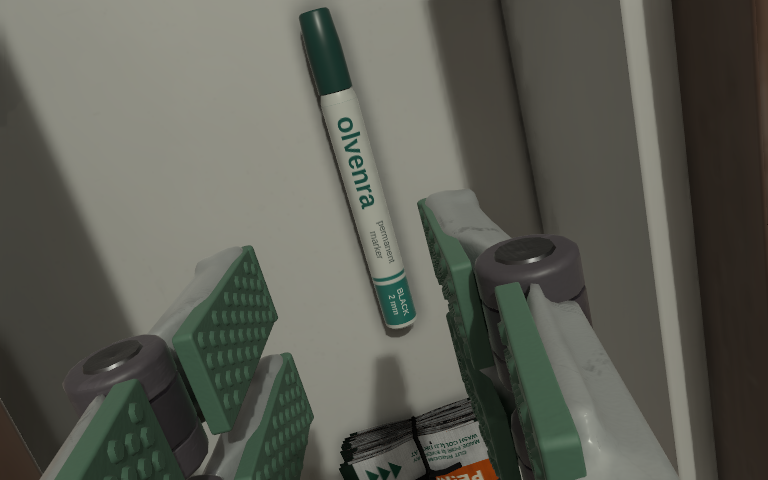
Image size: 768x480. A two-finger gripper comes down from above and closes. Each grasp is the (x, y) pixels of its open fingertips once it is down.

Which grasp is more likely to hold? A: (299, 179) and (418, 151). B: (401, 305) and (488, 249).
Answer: A

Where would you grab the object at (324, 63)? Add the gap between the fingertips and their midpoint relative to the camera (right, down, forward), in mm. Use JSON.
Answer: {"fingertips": [[322, 188], [401, 167]], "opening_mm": 39, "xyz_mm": [-10, -29, 271]}

